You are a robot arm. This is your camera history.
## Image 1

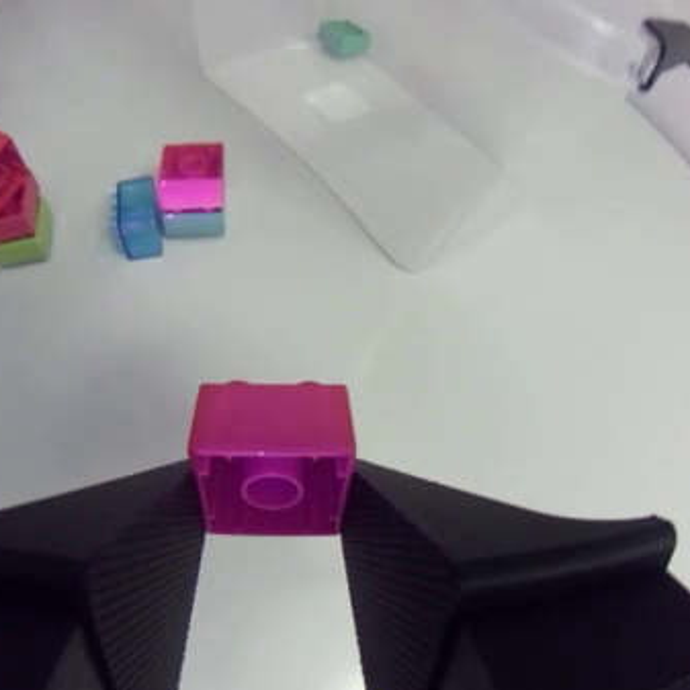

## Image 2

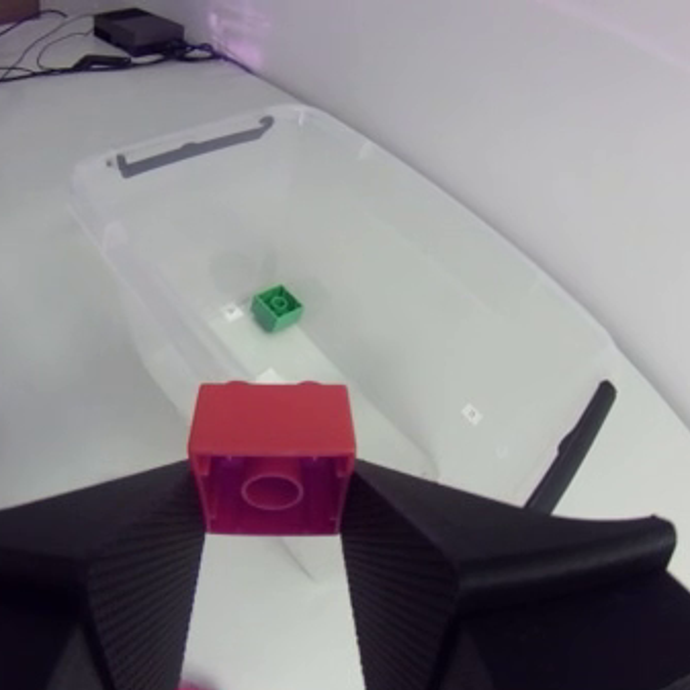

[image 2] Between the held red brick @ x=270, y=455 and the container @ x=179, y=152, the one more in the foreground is the held red brick.
